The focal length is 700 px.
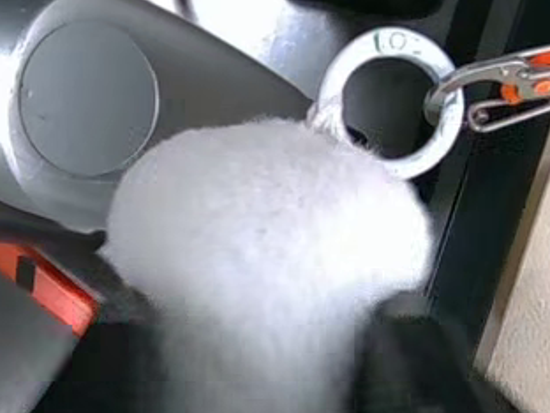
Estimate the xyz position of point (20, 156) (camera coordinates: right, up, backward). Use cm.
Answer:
(-8.6, 1.7, -22.7)

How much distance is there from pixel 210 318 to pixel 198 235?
0.010m

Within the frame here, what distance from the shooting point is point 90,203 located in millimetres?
250

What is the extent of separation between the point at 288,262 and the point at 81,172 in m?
0.172

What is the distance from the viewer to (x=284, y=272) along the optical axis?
3.31 inches

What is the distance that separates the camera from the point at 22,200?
0.804 ft

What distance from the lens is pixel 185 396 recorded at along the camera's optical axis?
8.4 centimetres

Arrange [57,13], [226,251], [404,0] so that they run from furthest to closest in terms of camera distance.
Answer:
[404,0] > [57,13] > [226,251]

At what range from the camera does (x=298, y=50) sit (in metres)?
0.817

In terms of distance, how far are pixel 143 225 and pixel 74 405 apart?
0.027 m

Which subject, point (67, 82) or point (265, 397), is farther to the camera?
point (67, 82)

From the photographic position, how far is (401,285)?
9.4cm

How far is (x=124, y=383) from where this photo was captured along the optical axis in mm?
71

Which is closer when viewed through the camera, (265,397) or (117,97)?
(265,397)

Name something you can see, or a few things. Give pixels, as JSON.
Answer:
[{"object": "clip", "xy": [545, 73]}, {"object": "metal ring", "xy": [388, 101]}]

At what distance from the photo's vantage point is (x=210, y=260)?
0.273ft

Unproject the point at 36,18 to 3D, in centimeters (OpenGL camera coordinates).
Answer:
(-7.9, 6.3, -22.5)
